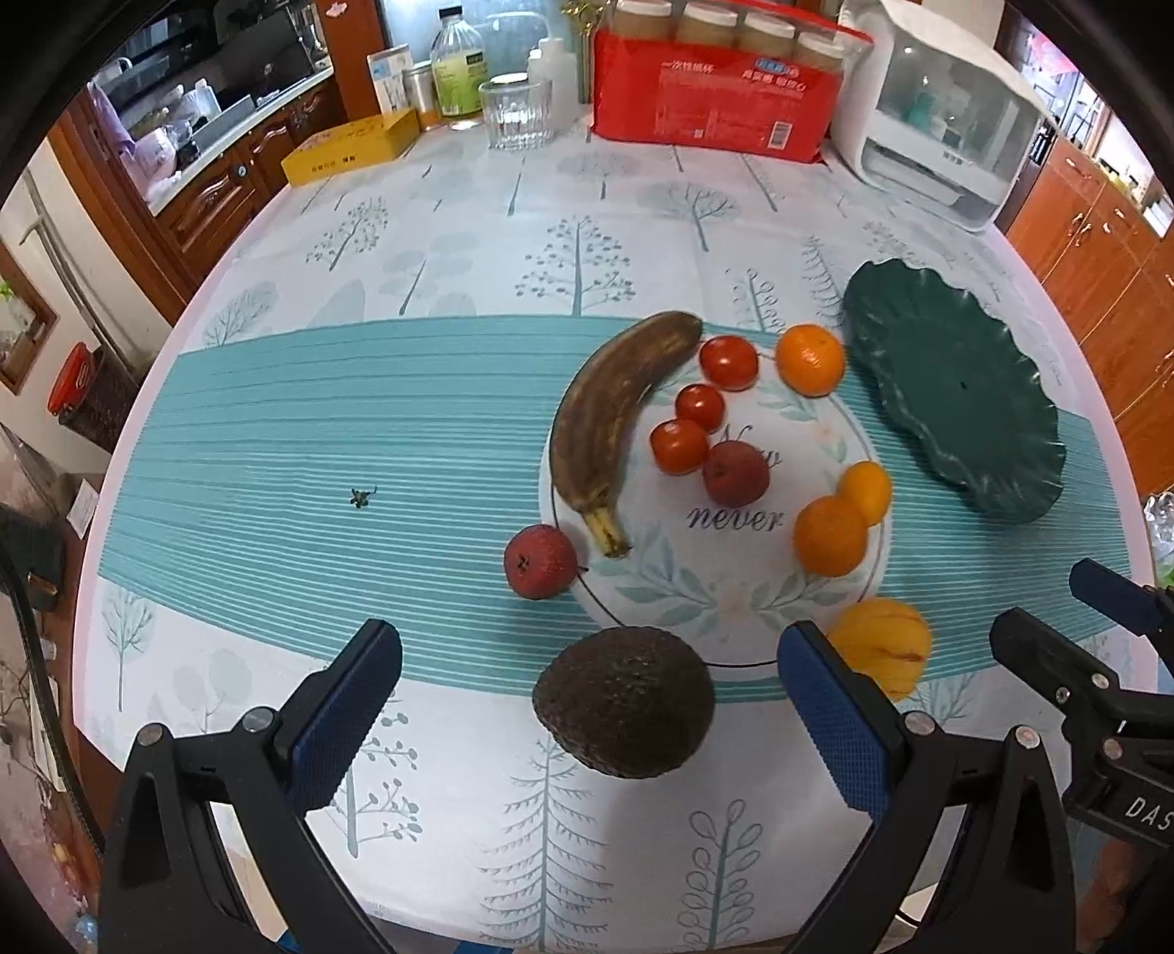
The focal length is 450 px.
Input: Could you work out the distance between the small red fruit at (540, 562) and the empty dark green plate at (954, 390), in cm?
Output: 32.4 cm
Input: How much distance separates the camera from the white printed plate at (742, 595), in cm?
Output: 20.8 cm
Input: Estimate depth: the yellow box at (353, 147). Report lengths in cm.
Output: 38.8 cm
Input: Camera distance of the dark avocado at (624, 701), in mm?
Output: 137 mm
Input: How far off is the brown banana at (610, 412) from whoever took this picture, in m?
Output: 0.215 m
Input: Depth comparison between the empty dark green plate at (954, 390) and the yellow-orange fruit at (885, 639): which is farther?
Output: the empty dark green plate
